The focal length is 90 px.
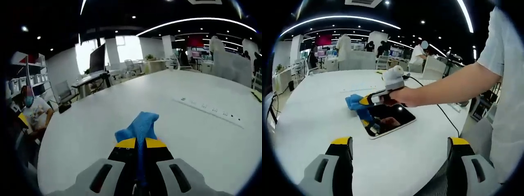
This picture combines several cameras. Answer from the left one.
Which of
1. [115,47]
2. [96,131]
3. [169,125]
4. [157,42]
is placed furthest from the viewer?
[157,42]

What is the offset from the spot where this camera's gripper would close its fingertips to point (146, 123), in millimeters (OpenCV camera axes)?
(4, -21, 1)

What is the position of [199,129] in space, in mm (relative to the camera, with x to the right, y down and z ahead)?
(149, 69, 155)

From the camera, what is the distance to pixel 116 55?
13.788 feet

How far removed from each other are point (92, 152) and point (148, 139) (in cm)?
14.6

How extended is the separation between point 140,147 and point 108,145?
0.11m

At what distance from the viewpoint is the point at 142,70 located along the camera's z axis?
4.29m

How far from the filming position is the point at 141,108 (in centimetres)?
29.0

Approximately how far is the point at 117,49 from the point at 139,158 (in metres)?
5.11

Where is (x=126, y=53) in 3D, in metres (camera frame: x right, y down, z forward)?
(-0.583, -2.715, 4.462)

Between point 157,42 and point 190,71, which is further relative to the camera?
point 157,42

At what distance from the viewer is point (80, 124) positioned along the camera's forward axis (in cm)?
25.3

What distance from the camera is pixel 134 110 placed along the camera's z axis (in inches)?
11.13

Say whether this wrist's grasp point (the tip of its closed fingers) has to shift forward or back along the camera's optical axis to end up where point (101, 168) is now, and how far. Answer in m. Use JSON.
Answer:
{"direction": "back", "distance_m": 0.082}

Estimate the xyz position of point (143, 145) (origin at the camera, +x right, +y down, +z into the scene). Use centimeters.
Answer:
(0.8, 5.5, 9.5)

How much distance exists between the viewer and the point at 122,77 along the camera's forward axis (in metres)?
4.36

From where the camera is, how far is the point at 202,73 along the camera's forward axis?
60.2 cm

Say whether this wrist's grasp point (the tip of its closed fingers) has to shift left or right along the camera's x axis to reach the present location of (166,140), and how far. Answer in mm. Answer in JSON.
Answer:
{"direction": "right", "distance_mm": 51}

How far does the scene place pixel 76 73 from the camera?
327.5cm

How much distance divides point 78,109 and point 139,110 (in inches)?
12.86

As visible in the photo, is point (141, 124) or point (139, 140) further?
point (141, 124)

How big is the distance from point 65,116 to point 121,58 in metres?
4.80

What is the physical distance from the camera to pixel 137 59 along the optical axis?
16.035 ft

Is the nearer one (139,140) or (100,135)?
(139,140)

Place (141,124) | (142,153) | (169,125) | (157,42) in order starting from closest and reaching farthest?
1. (142,153)
2. (141,124)
3. (169,125)
4. (157,42)

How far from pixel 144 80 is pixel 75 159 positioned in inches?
22.57

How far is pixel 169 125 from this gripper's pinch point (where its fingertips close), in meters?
0.10
